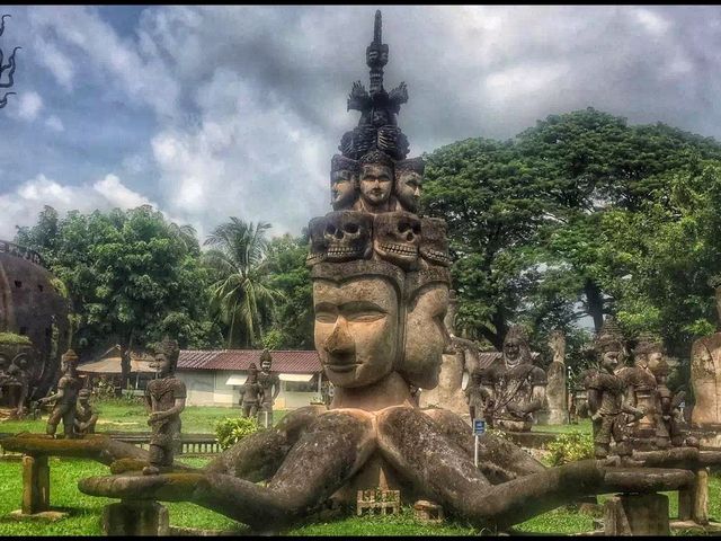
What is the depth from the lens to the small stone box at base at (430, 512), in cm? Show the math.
Opposite edges: (413, 511), (443, 511)
True size parallel to the image plane ≈ 32.6 cm
Size in the image = 443 - 413 = 30 px
Focal length ≈ 790 px
Depth = focal length × true size / size in the image = 790 × 32.6 / 30 = 858.5 cm
